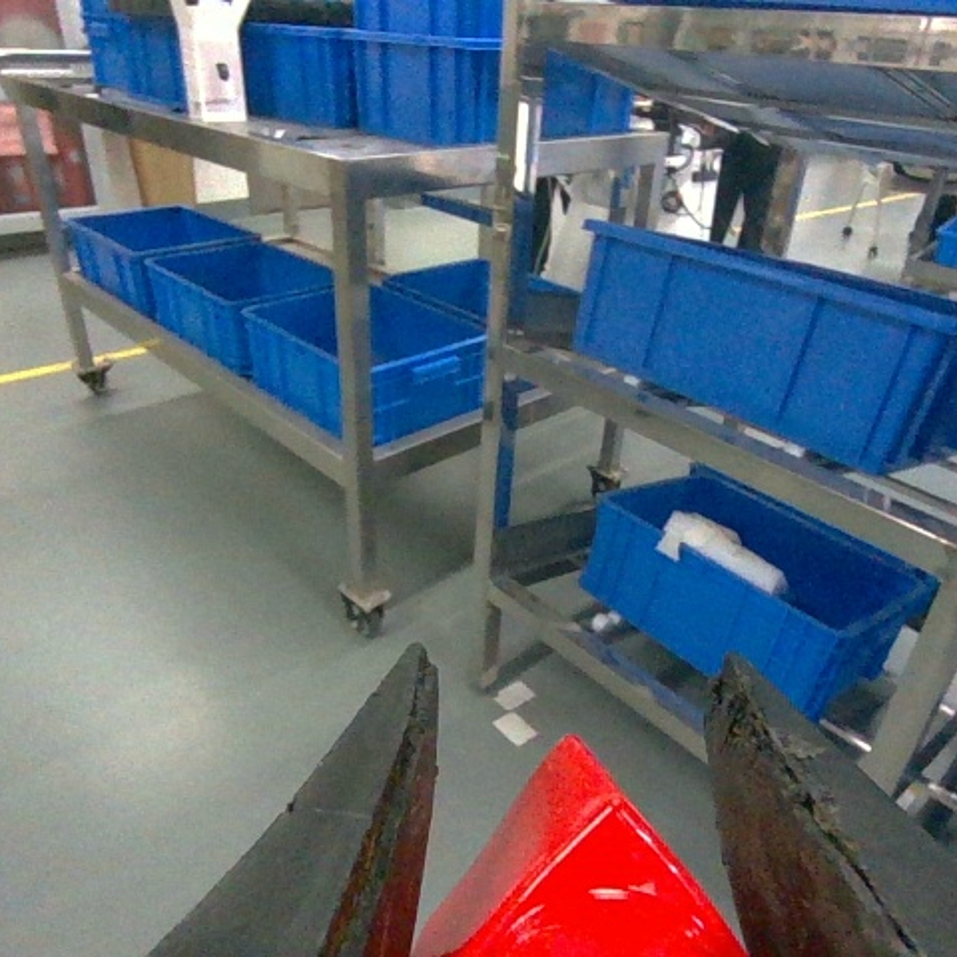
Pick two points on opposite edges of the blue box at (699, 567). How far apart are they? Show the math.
True span ≈ 47.5 cm
Edge pixels: (598, 518), (885, 657)
Apparent span = √((885 - 598)² + (657 - 518)²) = 319 px
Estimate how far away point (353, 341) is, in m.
1.285
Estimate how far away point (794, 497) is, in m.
0.846
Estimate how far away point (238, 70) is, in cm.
157.2
